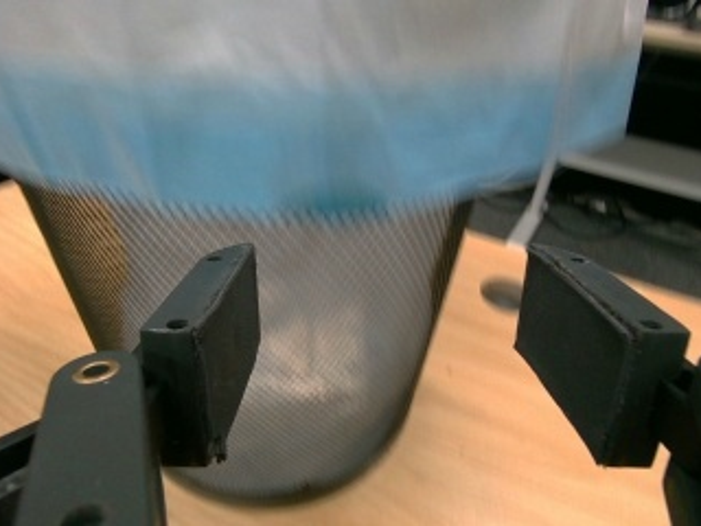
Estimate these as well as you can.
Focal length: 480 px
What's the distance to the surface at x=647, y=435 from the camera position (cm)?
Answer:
7.5cm.
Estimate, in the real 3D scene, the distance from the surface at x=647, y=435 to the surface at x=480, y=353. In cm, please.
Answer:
30.3cm.
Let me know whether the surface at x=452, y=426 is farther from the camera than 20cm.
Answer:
Yes.
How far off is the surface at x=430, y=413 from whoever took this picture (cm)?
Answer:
32.3cm.
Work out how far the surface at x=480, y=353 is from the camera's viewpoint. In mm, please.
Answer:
370mm.
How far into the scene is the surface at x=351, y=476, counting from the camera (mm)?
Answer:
277mm.
